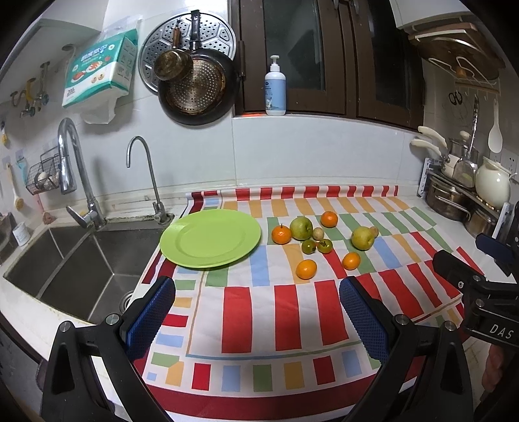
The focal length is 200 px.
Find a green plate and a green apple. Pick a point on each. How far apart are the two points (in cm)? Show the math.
Green plate: at (211, 238), depth ≈ 42.8 cm
Green apple: at (301, 227), depth ≈ 39.6 cm
Difference across the image ≈ 19.1 cm
Depth difference = 42.8 - 39.6 = 3.2 cm
Distance = √(difference across the image² + depth difference²) = √(19.1² + 3.2²) = 19.4 cm
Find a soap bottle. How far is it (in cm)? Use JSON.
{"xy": [274, 80], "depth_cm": 44.6}
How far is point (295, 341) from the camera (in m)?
0.223
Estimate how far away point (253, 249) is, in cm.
39.5
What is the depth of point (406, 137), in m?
0.518
